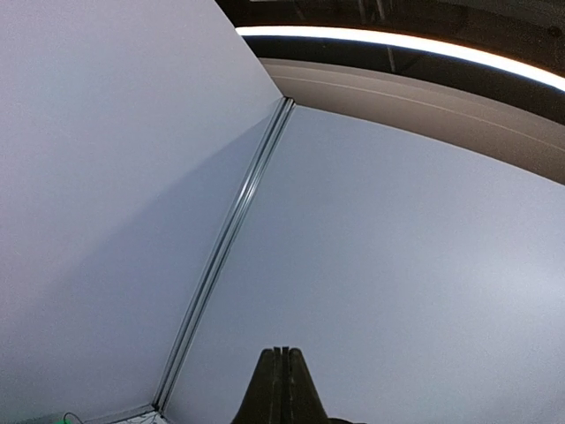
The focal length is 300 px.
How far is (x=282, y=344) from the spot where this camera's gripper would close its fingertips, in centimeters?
58.9

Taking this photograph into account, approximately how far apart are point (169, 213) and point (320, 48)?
2.439 meters

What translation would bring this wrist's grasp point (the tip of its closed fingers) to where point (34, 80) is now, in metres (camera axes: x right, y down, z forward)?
(-0.316, -0.216, 0.181)

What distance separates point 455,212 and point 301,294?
381 millimetres

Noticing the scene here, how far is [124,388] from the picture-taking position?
58.9cm

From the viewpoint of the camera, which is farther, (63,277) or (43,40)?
(63,277)

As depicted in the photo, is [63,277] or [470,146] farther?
[470,146]

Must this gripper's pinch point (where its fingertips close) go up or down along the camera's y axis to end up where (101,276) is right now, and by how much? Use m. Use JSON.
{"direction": "down", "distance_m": 0.071}

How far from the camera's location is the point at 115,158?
1.407 feet

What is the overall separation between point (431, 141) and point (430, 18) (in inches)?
88.54

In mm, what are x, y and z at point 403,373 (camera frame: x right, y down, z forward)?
(254, 338, 517)

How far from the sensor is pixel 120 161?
44.0cm

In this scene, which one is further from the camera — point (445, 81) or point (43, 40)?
point (445, 81)

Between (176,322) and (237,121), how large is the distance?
51.7cm

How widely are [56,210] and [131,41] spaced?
278 mm

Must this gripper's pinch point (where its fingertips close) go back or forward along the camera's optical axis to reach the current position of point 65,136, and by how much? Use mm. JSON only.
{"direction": "forward", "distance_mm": 251}

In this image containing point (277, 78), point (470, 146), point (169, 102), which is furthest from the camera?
point (277, 78)

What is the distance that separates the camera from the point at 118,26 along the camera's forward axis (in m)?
0.342

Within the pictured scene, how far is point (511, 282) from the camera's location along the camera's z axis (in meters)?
0.476

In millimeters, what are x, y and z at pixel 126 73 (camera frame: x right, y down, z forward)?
(-234, -205, 388)

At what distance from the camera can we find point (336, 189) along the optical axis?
2.228 ft

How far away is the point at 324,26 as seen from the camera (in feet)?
5.824

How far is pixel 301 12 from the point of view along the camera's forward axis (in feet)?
6.961

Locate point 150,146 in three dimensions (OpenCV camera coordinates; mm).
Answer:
(-223, -107, 480)

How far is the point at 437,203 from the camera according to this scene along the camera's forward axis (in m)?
0.581

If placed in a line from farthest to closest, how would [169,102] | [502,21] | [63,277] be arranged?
[502,21]
[169,102]
[63,277]

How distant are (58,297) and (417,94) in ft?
7.912
